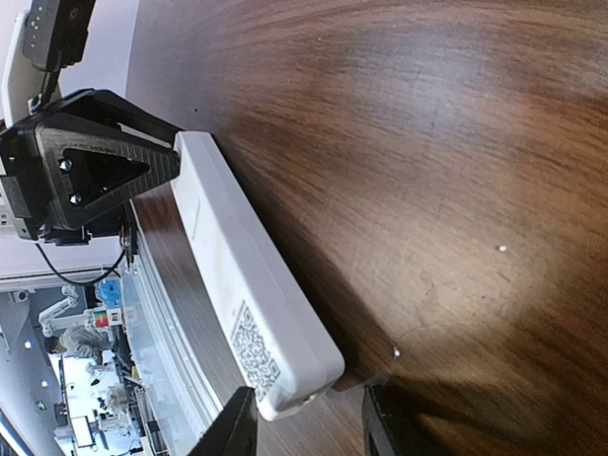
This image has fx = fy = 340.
What distance separates the black-and-white square code located at (253,345) from the camera? Use inches. A rough figure will do. Leave out the unit.
Answer:
4
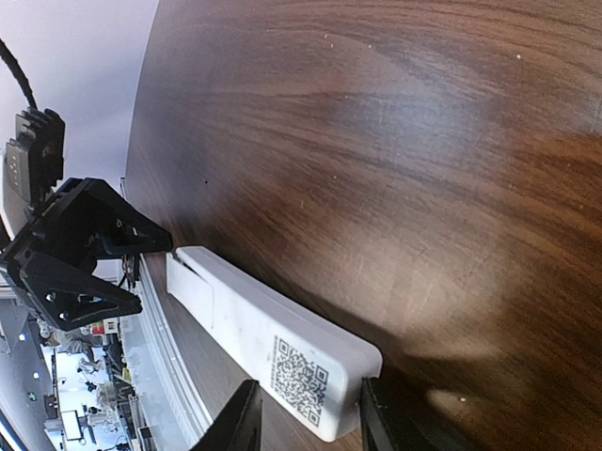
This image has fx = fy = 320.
What distance separates the QR label located at (301,381) from the camera? Use inches. A rough figure will do. Leave out the unit.
Answer:
4
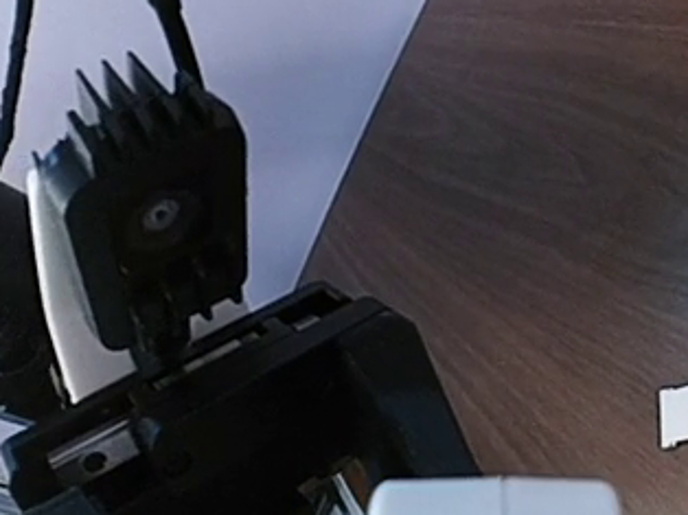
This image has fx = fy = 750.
What distance separates point (487,51) from the camera? Use inches. A rough figure will do. Leave out the unit.
Answer:
22
